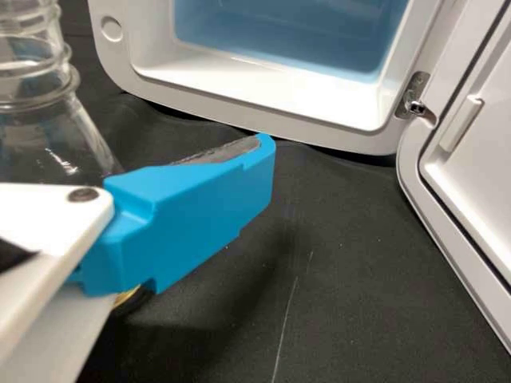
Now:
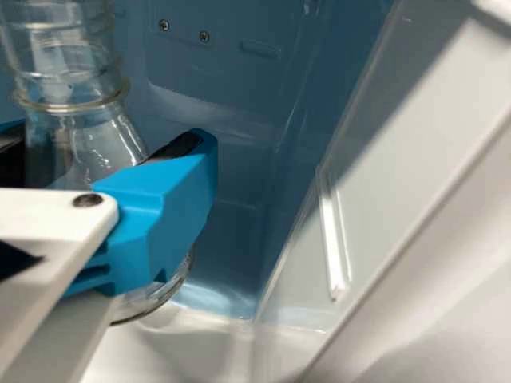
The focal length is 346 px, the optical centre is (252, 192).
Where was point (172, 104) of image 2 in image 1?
out of view
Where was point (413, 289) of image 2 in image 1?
out of view
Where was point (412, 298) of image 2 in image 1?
out of view
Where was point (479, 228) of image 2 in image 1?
out of view
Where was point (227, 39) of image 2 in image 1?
out of view
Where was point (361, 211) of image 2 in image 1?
out of view
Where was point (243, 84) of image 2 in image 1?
out of view
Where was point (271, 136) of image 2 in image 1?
out of view
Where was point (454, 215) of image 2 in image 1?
out of view
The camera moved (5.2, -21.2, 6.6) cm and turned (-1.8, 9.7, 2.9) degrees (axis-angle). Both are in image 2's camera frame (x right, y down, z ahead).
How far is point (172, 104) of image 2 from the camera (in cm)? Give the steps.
In image 1: out of view, so can't triangulate
Depth ≈ 29.7 cm
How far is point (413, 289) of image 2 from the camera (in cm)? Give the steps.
In image 1: out of view, so can't triangulate
Depth ≈ 9.8 cm
